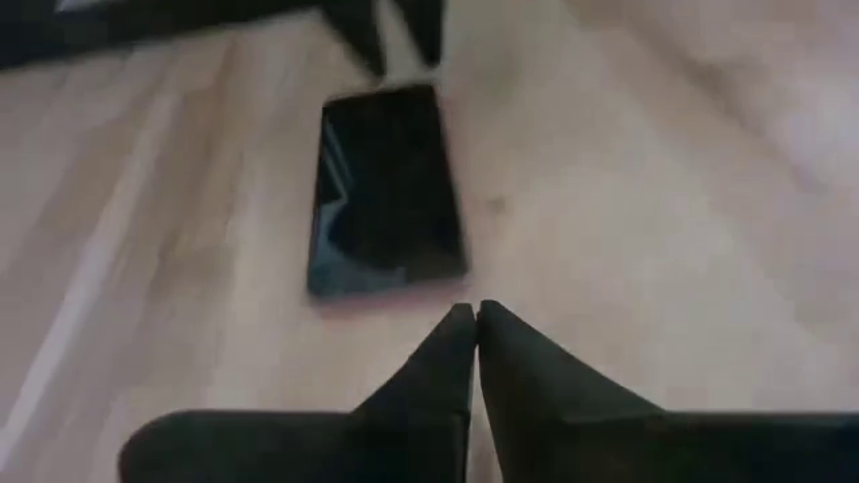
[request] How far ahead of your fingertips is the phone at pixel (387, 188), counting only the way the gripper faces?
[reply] 0.122m
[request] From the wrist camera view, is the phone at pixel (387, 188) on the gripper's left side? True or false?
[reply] true
